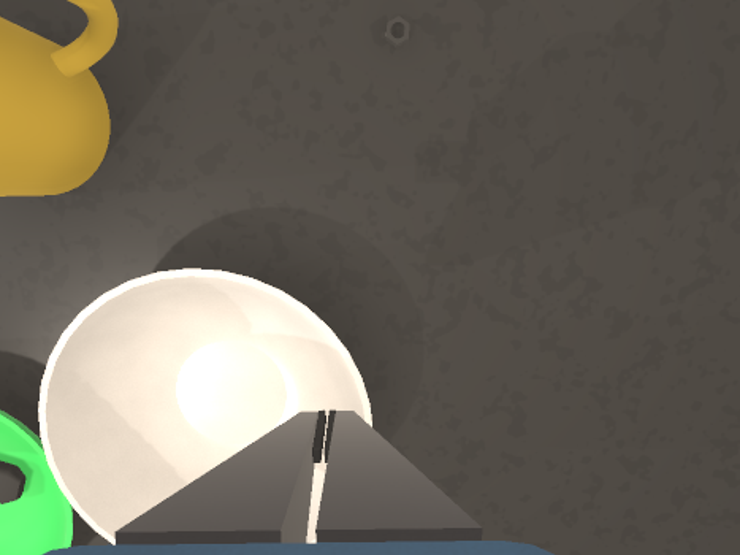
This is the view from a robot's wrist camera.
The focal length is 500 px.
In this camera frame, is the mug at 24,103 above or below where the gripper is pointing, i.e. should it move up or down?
up
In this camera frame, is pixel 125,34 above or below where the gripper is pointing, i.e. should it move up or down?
up
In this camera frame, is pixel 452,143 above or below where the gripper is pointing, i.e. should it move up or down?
up
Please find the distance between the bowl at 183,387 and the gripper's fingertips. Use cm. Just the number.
12
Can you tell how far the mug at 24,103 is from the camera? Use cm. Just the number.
17
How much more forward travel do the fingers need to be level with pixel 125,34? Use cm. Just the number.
9
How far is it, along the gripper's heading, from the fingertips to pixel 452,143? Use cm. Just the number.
9
